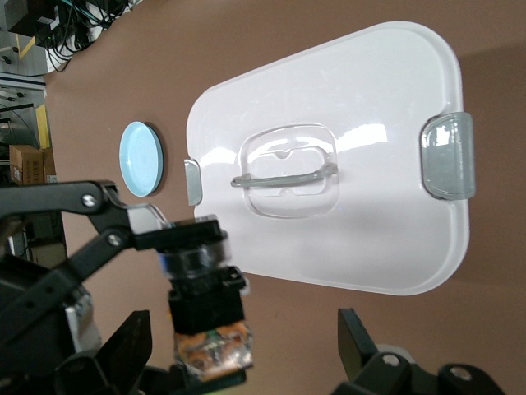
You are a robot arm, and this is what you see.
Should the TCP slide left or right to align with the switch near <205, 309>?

Left.

